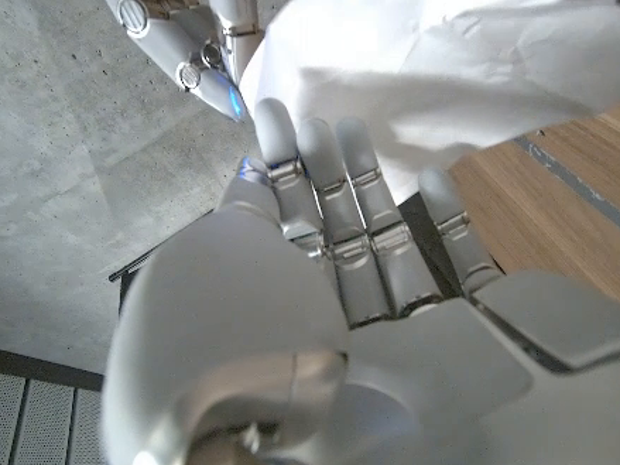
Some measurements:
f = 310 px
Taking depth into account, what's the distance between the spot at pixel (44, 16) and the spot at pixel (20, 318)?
94.9cm.

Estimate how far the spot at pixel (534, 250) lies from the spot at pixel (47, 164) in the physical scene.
107.7cm.

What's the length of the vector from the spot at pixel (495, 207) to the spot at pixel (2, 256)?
128.3cm.

